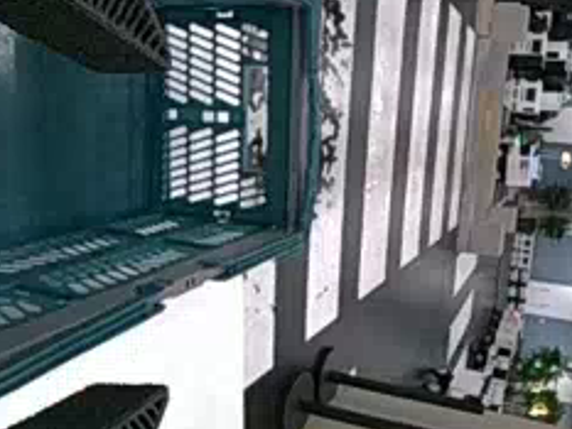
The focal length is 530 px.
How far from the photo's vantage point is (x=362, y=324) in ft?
11.503

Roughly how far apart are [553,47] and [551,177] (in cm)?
562.2

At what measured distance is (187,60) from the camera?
488mm

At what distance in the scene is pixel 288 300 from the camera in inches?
98.11

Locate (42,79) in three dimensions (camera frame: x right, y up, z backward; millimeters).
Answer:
(-170, 96, -411)

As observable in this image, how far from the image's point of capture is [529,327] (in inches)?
540.47

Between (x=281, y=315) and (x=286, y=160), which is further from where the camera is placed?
(x=281, y=315)

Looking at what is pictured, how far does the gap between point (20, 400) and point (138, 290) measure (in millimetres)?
193

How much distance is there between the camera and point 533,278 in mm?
13656

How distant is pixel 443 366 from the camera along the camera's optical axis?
6.640m

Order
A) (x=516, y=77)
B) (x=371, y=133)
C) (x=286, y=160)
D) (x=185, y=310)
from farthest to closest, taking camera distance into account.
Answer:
(x=516, y=77) → (x=371, y=133) → (x=185, y=310) → (x=286, y=160)

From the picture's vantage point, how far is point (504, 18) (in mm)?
6006

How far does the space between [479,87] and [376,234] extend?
12.527 feet

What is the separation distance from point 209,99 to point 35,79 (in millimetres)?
133

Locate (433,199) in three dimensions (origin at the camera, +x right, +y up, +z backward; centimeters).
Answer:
(141.3, 14.2, -495.6)

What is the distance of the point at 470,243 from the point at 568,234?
332.89 inches

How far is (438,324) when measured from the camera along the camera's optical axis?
5913mm

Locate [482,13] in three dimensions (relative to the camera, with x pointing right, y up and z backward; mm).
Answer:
(2224, 2292, -5803)

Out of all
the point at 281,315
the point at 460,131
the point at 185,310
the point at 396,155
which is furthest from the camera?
the point at 460,131

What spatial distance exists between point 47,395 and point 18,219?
0.480 feet

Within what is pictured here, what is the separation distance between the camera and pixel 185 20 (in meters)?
0.481

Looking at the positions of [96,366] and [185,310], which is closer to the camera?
[96,366]

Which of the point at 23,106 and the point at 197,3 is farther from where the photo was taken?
the point at 197,3
